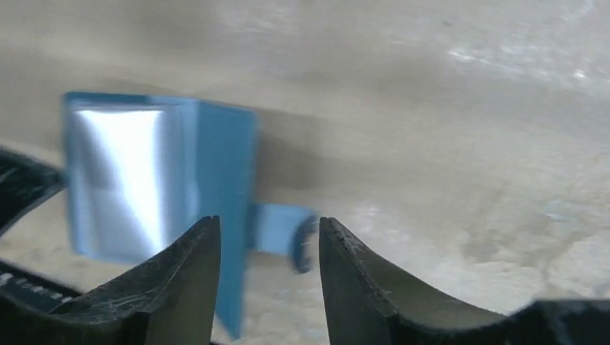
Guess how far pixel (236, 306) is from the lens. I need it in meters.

0.241

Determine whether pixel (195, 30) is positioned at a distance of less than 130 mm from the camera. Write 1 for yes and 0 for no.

0

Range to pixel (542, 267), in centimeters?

22.3

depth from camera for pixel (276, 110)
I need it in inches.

9.2

